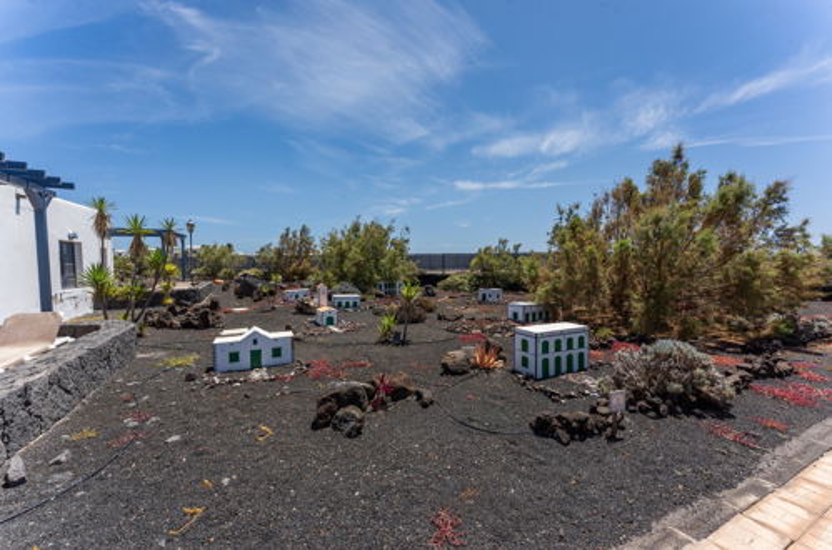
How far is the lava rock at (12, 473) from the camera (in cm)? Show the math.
Endpoints: (14, 455), (14, 486)
Actual size ~ 32.5 cm
Apparent size = 486 - 455 = 31 px
Focal length ~ 370 px
Distance = focal length * actual size / apparent size = 370 * 32.5 / 31 = 387.9 cm
